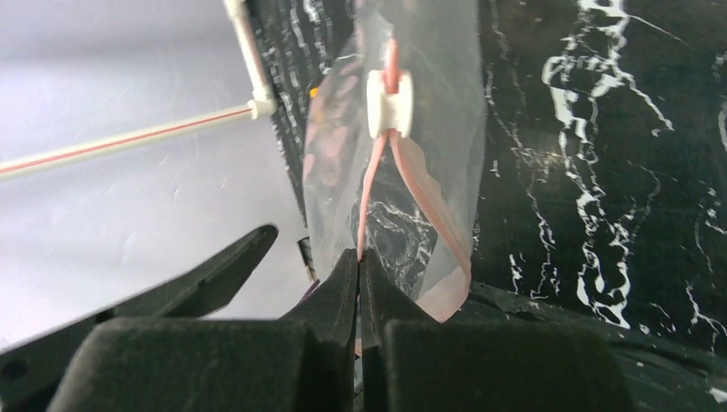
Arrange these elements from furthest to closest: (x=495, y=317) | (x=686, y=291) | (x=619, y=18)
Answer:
1. (x=495, y=317)
2. (x=686, y=291)
3. (x=619, y=18)

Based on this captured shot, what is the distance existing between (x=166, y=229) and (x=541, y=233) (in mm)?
630

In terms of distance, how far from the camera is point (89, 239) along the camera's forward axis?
0.616 m

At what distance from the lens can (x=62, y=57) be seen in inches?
22.81

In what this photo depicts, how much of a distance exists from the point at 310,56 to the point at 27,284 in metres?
0.564

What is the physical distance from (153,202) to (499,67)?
61.9 centimetres

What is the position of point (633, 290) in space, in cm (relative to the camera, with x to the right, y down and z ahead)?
(20.3, 6.1, 27.8)

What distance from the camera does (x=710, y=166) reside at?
0.216 m

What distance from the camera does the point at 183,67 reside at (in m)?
0.673

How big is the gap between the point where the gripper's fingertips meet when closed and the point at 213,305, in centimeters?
9.1

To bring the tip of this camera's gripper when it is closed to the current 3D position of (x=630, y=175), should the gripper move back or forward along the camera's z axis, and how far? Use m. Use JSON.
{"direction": "forward", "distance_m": 0.102}

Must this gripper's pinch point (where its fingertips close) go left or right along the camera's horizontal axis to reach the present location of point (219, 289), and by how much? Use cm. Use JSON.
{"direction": "left", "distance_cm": 6.9}

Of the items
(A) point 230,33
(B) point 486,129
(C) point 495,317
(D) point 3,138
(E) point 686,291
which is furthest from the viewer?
(A) point 230,33

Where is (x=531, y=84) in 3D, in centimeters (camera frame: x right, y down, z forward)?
(12.9, -9.7, 28.6)

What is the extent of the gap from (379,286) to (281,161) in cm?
69.9

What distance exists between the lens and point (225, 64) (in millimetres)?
715

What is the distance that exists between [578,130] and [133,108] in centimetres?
67.5

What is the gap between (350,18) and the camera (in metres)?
0.430

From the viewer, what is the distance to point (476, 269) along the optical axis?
0.410m

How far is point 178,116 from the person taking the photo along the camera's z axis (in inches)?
26.60

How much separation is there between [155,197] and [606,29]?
691mm

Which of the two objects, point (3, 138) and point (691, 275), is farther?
point (3, 138)

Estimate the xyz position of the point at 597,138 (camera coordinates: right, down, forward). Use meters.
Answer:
(0.165, -0.050, 0.261)

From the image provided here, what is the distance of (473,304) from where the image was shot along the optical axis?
1.432ft

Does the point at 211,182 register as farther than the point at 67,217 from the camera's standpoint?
Yes

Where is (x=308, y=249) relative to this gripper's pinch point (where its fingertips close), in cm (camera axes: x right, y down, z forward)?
(-12.5, 7.1, 69.7)
